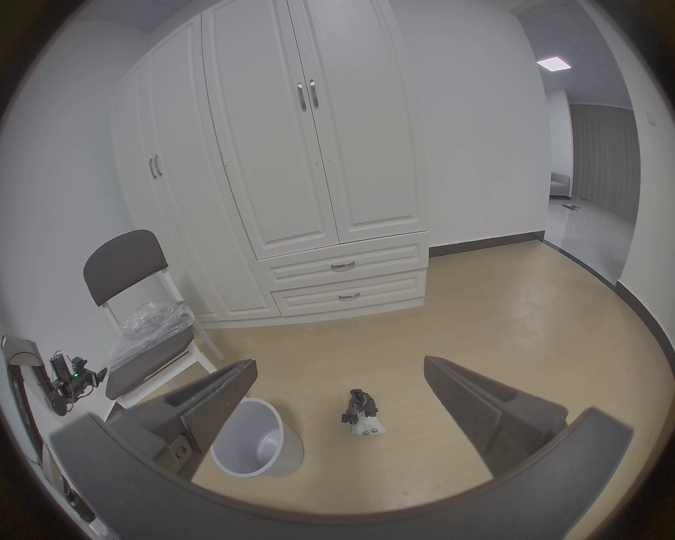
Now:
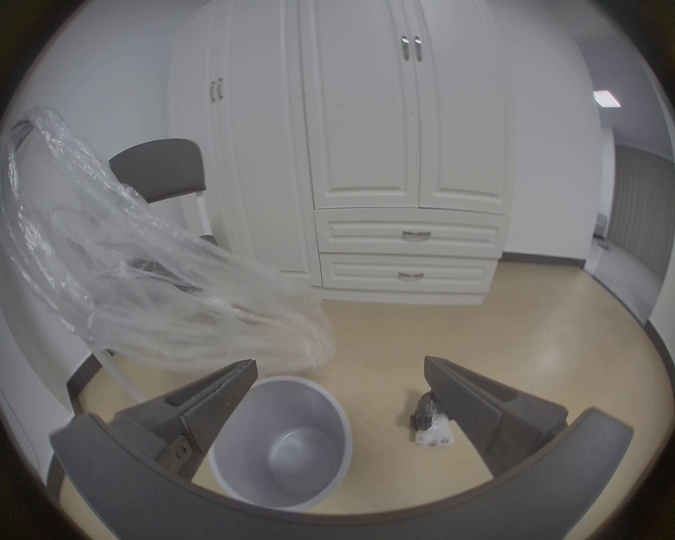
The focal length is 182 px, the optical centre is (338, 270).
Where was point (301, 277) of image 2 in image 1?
[263, 312]
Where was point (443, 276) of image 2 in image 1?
[378, 292]
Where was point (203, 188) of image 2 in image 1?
[165, 265]
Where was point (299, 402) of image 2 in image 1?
[262, 413]
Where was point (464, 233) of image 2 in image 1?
[386, 256]
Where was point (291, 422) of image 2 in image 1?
[265, 427]
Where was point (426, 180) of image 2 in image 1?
[340, 220]
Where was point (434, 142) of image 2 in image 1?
[340, 186]
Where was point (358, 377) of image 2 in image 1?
[313, 387]
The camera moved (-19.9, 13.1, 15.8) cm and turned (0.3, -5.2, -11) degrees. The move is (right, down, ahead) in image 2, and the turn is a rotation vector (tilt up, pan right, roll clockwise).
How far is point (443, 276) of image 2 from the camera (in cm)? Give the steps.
In image 1: (378, 292)
Lens distortion: too large to triangulate
Depth ~ 72.5 cm
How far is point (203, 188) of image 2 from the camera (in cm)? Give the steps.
In image 1: (165, 265)
Lens distortion: too large to triangulate
Depth ~ 50.0 cm
